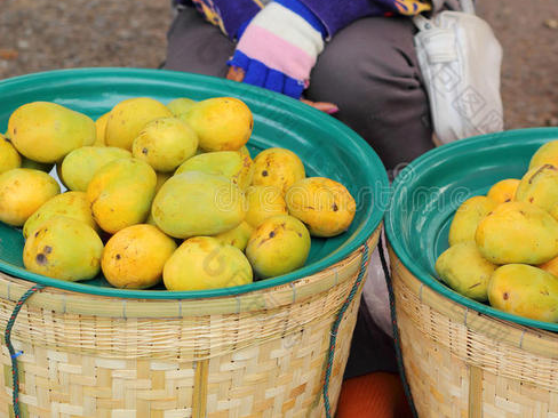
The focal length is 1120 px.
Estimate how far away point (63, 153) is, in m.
1.402
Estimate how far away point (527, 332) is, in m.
1.212
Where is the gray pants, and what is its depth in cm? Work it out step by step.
Location: (337, 78)
Endpoints: (170, 30), (427, 105)
Size in pixels = √((427 − 170)² + (105 − 30)²) = 268 px
Real size ≈ 41.7 cm
Depth = focal length × real size ÷ size in pixels = 1120 × 41.7 ÷ 268 = 174.3 cm
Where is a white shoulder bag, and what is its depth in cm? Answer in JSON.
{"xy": [460, 71], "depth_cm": 173.5}
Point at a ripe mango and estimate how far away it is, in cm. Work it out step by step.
Location: (198, 205)
Endpoints: (152, 208), (244, 202)
Size in pixels = √((244 − 152)² + (208 − 202)²) = 92 px
Real size ≈ 10.5 cm
Depth = focal length × real size ÷ size in pixels = 1120 × 10.5 ÷ 92 = 127.8 cm
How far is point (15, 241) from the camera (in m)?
1.354
